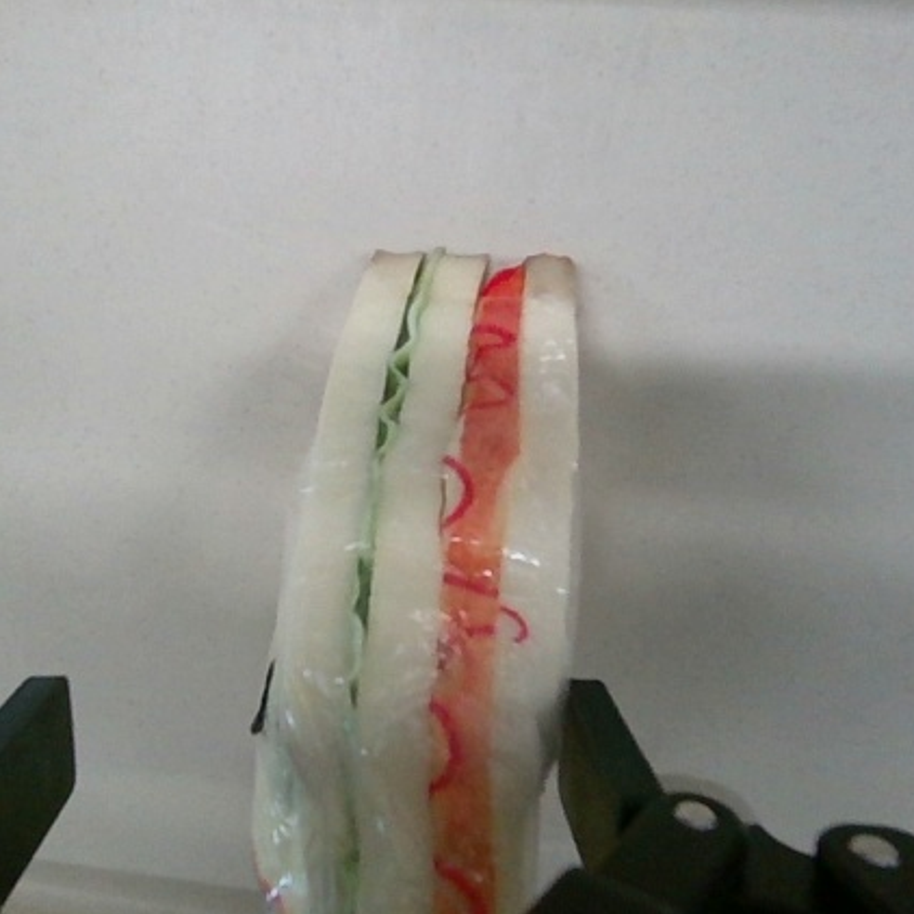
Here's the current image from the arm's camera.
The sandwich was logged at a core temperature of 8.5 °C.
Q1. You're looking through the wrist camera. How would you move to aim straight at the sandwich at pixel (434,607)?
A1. Approximately 0.020 m to the right and 0.027 m up.

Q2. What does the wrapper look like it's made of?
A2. Clear plastic film

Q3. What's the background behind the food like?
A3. It's a plain, light grey or off-white surface with soft shadows on it.

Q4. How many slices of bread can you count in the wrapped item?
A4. There are three slices of bread.

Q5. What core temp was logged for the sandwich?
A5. 8.5 °C

